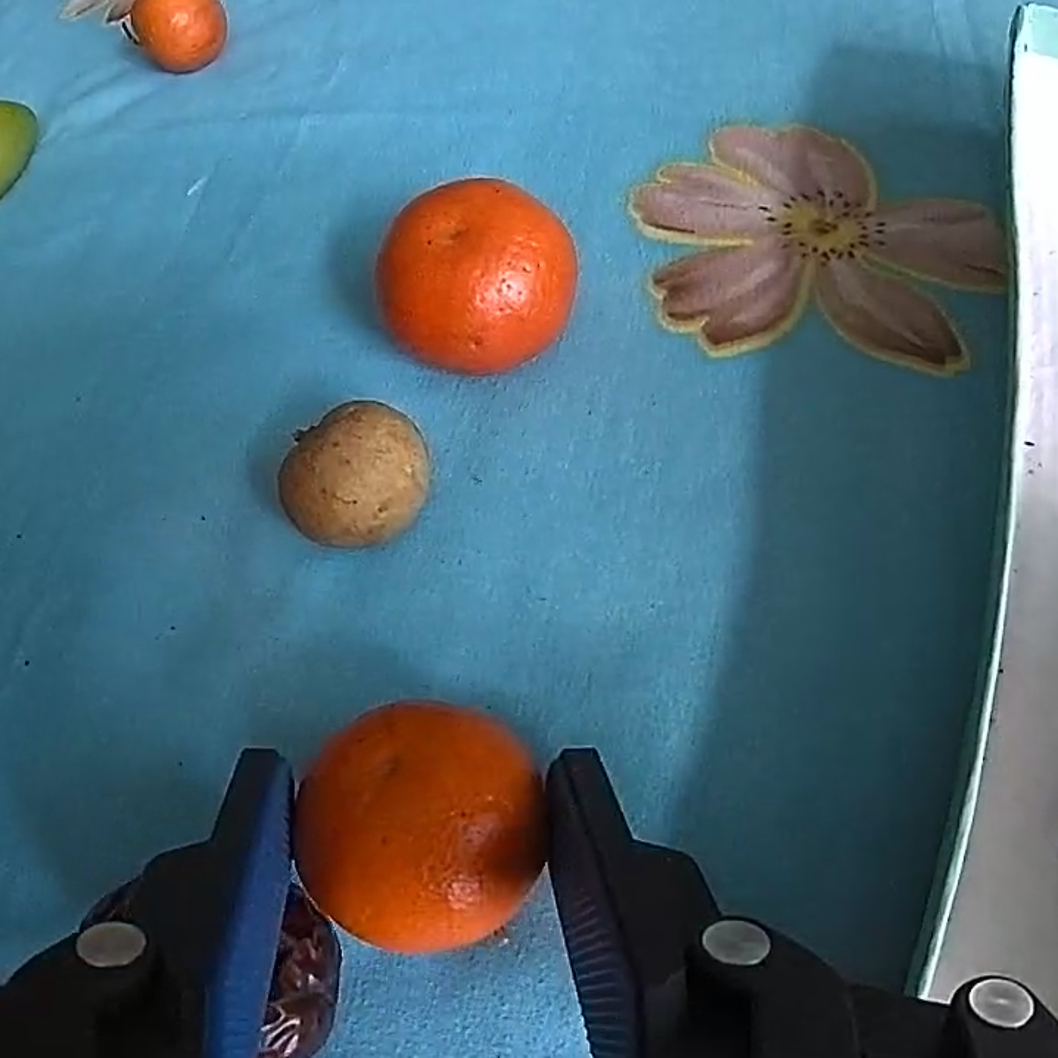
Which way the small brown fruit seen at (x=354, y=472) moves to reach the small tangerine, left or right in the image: left.
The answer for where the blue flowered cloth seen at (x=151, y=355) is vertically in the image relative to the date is up.
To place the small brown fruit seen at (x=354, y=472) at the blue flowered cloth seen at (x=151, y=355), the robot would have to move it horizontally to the left in the image.
